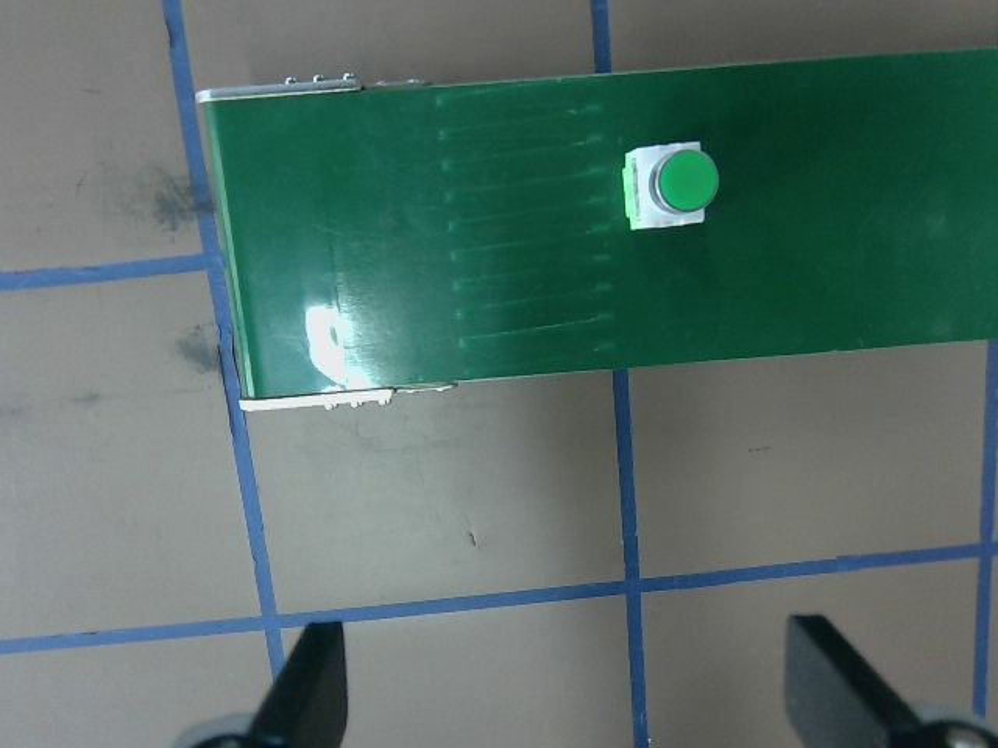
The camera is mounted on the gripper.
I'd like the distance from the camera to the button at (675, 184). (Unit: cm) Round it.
35 cm

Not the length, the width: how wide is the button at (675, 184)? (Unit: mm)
29 mm

